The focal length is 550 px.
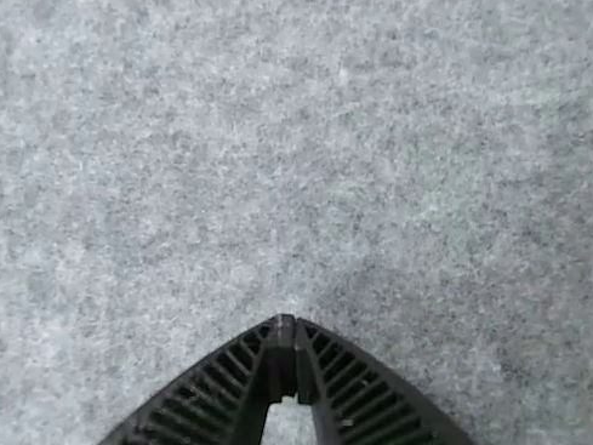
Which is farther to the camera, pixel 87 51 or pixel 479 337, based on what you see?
pixel 87 51

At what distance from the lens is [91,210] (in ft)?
0.489

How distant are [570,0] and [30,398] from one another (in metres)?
0.166

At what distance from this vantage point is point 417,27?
135 millimetres

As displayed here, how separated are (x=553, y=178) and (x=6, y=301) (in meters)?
0.142

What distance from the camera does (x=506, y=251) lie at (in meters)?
0.125

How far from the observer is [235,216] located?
140mm

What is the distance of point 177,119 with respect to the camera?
14.7 centimetres

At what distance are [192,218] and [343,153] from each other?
0.138 feet

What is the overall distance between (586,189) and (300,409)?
83mm

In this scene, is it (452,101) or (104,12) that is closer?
(452,101)

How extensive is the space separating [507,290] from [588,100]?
0.047 m

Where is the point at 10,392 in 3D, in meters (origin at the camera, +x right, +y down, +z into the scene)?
(-0.075, 0.045, 0.148)

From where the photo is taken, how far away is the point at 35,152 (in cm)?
15.5

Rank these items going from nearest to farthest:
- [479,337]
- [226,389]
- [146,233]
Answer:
[226,389] → [479,337] → [146,233]

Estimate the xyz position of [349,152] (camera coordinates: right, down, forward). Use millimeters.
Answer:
(13, -17, 135)

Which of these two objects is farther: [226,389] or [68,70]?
[68,70]

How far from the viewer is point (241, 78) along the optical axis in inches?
5.67

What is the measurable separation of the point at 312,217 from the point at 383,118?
0.030 meters

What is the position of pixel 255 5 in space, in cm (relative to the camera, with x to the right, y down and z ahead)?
(-1.1, -5.6, 14.6)

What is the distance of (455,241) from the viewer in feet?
0.420

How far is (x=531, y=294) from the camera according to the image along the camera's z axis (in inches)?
4.85

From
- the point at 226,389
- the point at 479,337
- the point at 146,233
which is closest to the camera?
the point at 226,389
